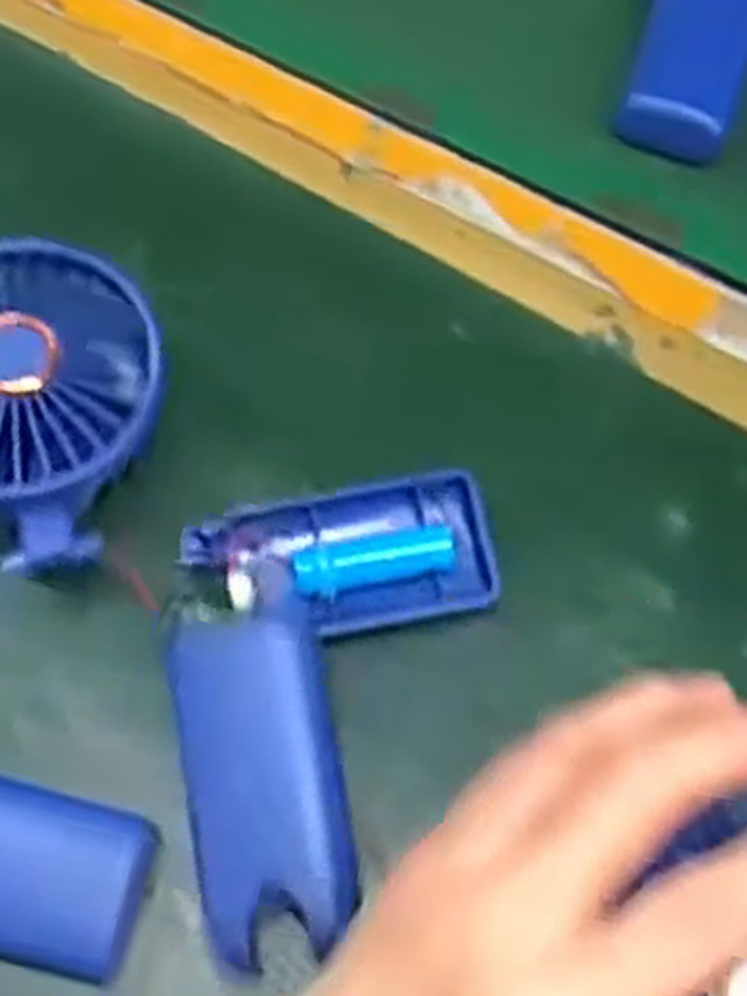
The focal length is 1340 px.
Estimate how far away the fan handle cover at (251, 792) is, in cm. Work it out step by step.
Opposite edges: (201, 617), (254, 973)
Real size ≈ 10.0 cm
Size in pixels = √((254 - 201)² + (973 - 617)²) = 360 px
Distance from the camera = focal length · real size / size in pixels = 1340 · 10.0 / 360 = 37.2 cm
